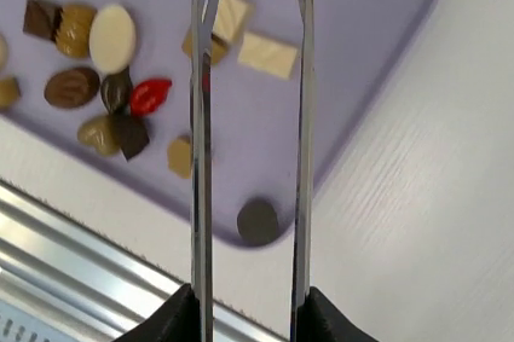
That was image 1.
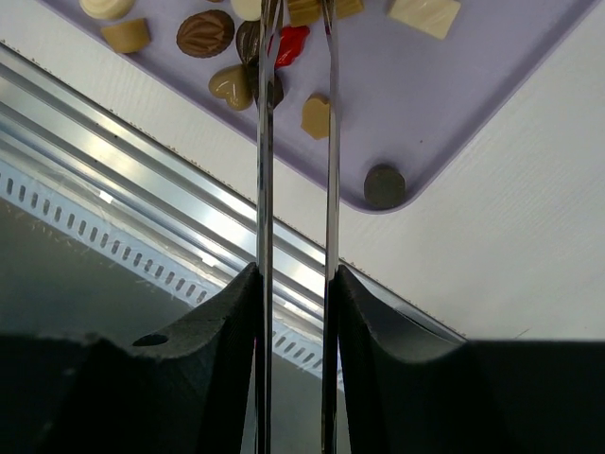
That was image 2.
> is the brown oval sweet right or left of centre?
left
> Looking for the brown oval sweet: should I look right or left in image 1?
left
